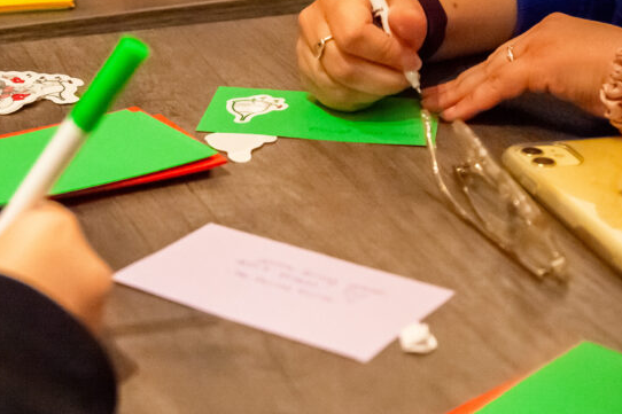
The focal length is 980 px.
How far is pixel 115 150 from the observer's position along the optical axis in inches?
27.4

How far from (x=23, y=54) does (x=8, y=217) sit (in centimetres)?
45

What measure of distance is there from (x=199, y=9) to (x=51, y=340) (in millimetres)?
650

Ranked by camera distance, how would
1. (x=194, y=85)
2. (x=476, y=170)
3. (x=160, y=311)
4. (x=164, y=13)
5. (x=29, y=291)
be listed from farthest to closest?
(x=164, y=13) → (x=194, y=85) → (x=476, y=170) → (x=160, y=311) → (x=29, y=291)

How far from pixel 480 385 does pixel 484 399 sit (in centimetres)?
1

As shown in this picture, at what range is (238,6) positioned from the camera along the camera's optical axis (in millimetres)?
1048

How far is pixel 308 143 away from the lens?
737 mm

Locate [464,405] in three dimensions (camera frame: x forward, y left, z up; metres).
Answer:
(0.46, -0.07, -0.09)

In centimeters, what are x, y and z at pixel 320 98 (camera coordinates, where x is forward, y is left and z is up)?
(79, -1, 9)

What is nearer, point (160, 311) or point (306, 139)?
point (160, 311)

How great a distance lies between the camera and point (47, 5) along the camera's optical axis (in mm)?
1037

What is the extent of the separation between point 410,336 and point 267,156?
0.25m

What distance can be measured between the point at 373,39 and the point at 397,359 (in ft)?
1.12

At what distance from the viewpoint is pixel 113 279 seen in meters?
0.56

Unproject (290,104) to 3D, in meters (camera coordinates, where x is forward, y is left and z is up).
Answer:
(0.80, 0.02, 0.08)

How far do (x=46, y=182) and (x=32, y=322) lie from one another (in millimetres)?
89

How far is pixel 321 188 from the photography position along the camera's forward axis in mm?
668

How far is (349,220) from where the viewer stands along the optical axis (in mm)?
628

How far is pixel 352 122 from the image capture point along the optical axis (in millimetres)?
776

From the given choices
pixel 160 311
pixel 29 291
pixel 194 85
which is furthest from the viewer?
pixel 194 85

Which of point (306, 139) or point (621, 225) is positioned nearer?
point (621, 225)

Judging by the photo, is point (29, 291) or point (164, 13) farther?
point (164, 13)

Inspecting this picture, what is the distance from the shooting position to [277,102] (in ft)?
2.64
